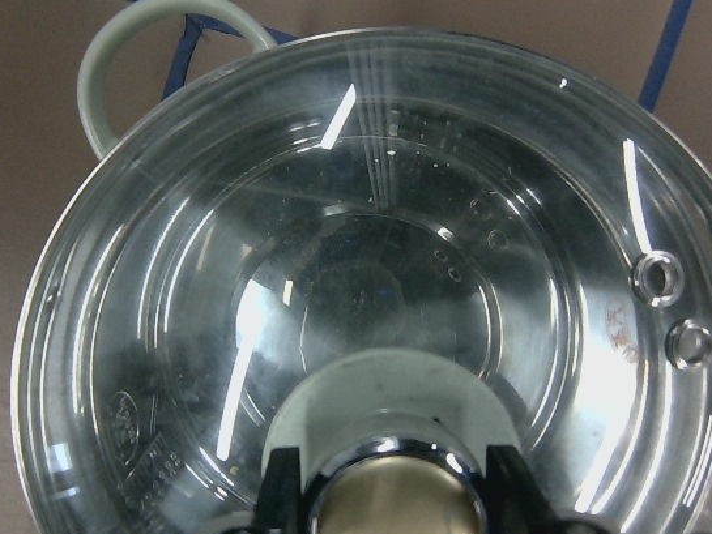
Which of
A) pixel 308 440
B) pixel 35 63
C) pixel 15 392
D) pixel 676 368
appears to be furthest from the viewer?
pixel 35 63

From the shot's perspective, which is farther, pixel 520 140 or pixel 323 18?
pixel 323 18

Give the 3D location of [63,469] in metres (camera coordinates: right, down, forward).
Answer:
(-0.093, 0.064, 0.192)

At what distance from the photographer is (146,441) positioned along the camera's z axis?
0.704 ft

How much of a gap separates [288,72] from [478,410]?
115mm

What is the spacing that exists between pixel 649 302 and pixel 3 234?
0.313 m

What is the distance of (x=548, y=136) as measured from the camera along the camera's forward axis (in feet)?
0.639

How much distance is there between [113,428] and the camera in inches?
8.08

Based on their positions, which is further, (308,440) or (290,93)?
(290,93)

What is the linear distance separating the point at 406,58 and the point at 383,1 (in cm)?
14.8

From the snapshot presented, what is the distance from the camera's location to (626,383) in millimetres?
211

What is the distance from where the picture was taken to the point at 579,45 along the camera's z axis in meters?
0.321

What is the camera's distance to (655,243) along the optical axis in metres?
0.195

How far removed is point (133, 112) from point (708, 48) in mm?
309

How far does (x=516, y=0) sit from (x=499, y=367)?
0.201m

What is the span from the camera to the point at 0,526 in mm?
343

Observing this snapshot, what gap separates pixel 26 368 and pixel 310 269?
9.7 cm

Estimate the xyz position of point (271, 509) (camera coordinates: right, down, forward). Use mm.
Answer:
(-17, 49, 122)

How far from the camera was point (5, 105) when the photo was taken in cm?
31.4

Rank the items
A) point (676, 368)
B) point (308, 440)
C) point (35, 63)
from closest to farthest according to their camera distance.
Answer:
point (308, 440) → point (676, 368) → point (35, 63)

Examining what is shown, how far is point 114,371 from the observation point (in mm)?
205

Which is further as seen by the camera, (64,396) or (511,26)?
(511,26)

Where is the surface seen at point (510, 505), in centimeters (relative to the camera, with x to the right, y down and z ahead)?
(3.3, 5.2, 13.1)
